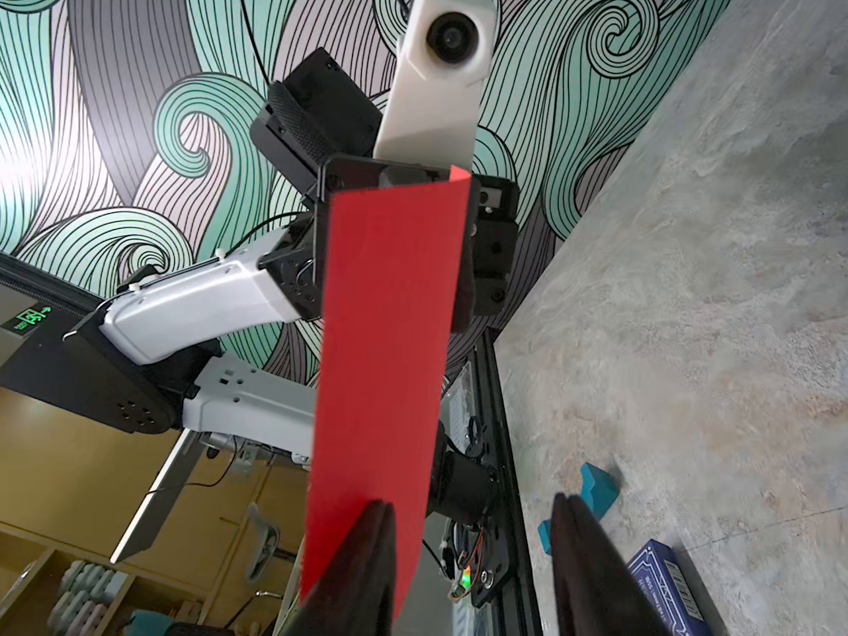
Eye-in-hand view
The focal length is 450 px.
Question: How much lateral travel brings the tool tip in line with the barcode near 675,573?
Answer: 13.3 centimeters right

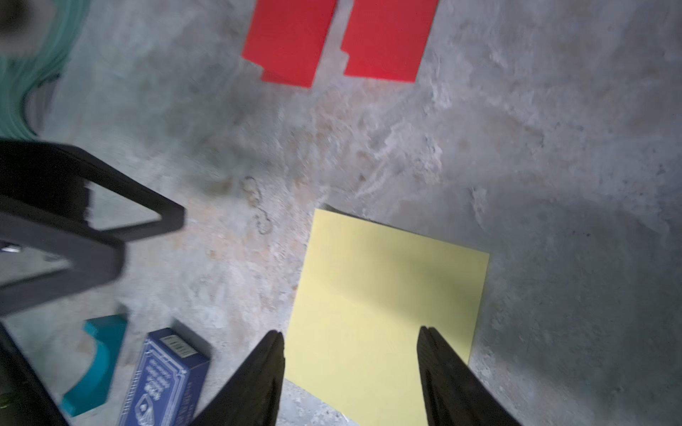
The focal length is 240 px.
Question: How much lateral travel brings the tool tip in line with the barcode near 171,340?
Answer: 15.0 centimeters left

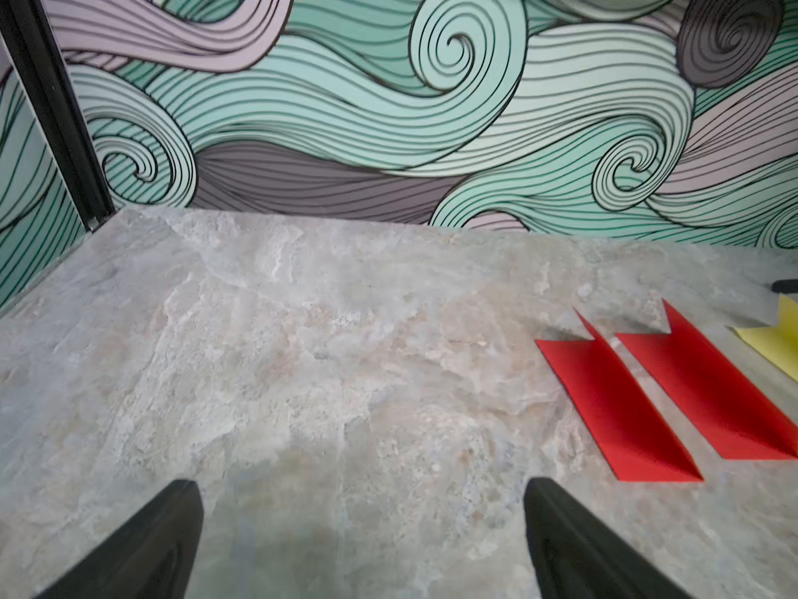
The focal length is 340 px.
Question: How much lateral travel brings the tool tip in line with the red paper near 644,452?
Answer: 20.1 centimeters right

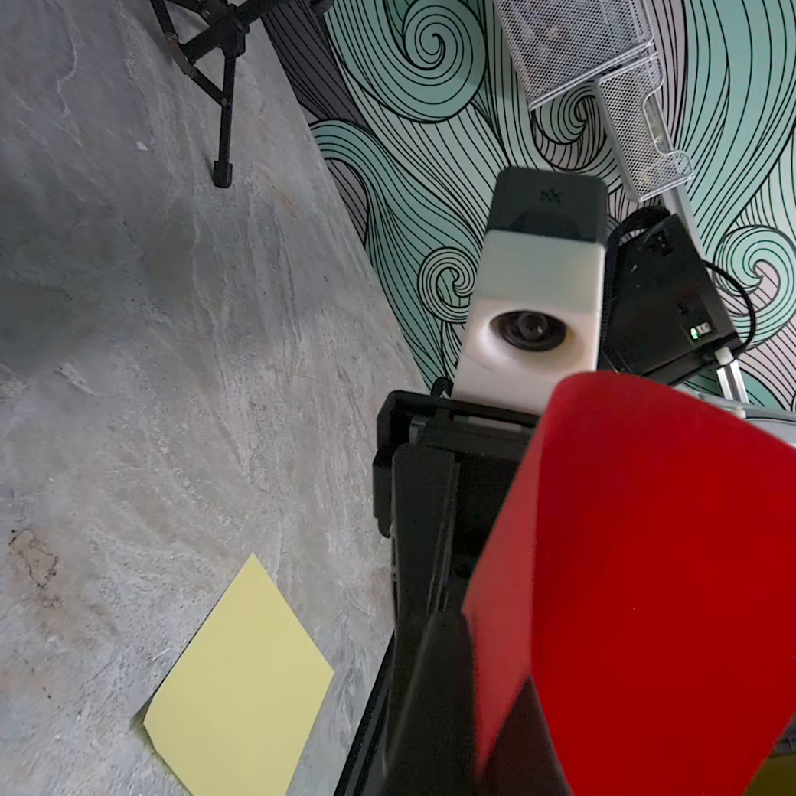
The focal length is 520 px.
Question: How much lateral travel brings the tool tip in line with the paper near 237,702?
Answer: 14.9 centimeters left

